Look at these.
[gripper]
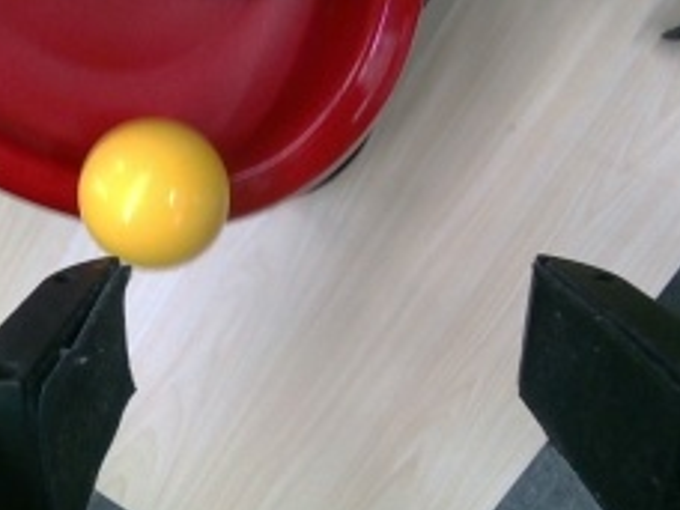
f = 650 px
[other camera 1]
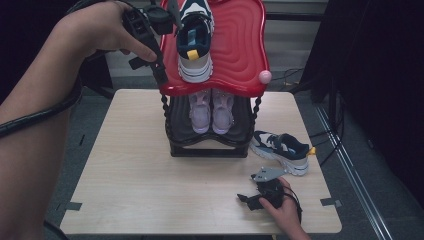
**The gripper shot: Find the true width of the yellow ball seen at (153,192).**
3 centimetres

